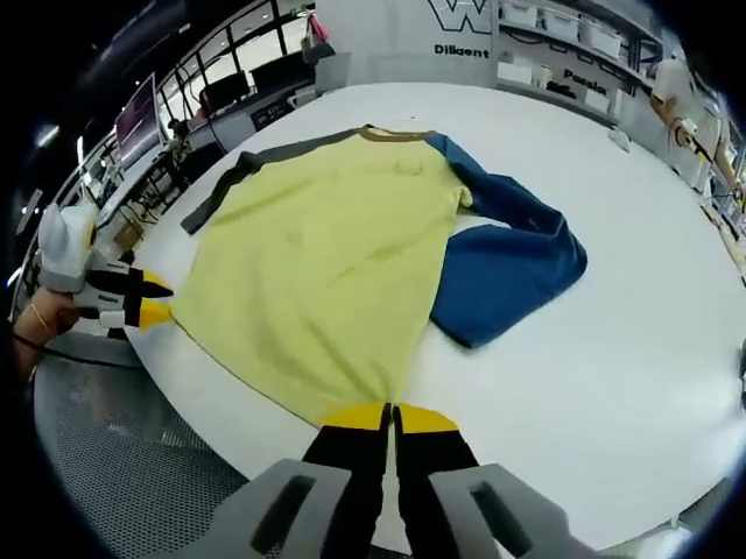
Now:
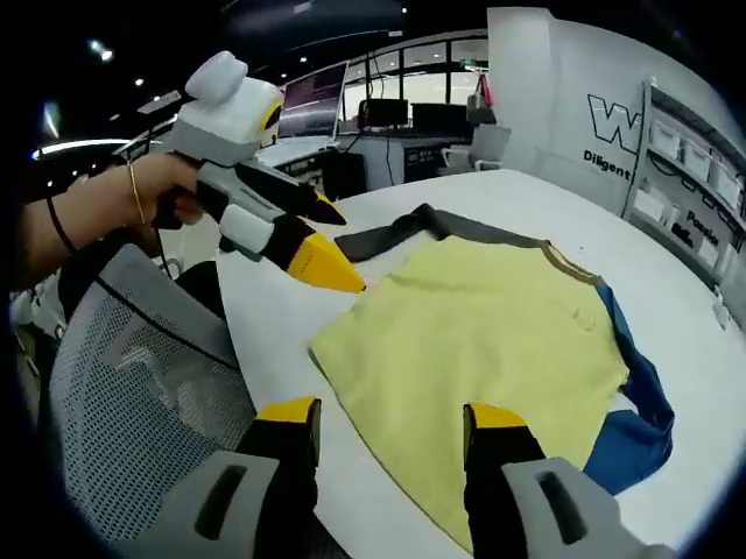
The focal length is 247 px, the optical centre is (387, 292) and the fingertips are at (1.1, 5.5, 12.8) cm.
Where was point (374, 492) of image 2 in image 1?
[236, 404]
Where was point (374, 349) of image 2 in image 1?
[208, 286]
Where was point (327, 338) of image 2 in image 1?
[179, 299]
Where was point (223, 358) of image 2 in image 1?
[131, 364]
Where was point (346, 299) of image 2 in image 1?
[188, 262]
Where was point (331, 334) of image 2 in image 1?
[181, 294]
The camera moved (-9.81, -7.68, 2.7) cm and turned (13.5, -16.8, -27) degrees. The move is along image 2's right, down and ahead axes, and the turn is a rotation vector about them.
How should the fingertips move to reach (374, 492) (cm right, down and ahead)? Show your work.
In image 1: (236, 404)
Lens distortion: too large to triangulate
Depth by eye ≈ 13.4 cm
Right of the camera ≈ -0.9 cm
Down from the camera ≈ 14.4 cm
Offset = (right, down, depth) - fingertips = (-0.9, 14.4, 13.4) - (1.1, 5.5, 12.8) = (-2.0, 8.9, 0.6) cm
Would closing now pinch that exact spot? no
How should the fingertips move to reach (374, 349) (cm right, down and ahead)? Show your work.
In image 1: (208, 286)
Lens distortion: too large to triangulate
Depth by eye ≈ 23.1 cm
Right of the camera ≈ -1.2 cm
Down from the camera ≈ 5.5 cm
Offset = (right, down, depth) - fingertips = (-1.2, 5.5, 23.1) - (1.1, 5.5, 12.8) = (-2.3, 0.0, 10.3) cm
Would closing now pinch that exact spot? no
